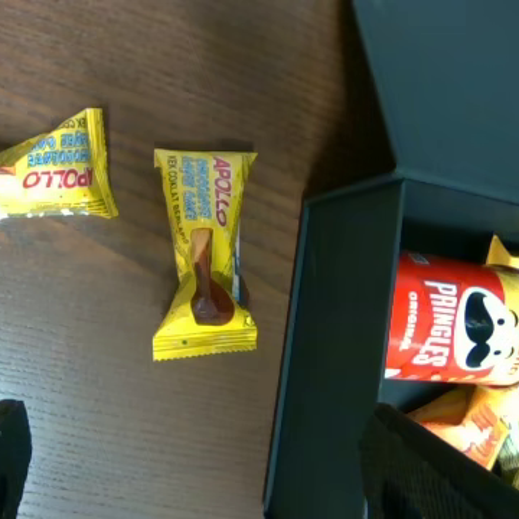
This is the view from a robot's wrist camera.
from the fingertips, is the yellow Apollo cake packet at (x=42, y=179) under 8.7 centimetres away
no
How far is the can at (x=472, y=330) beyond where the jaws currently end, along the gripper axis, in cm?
Around 10.6 centimetres to go.
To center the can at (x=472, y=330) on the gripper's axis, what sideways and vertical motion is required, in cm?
Shift 12.8 centimetres right and 5.0 centimetres down.
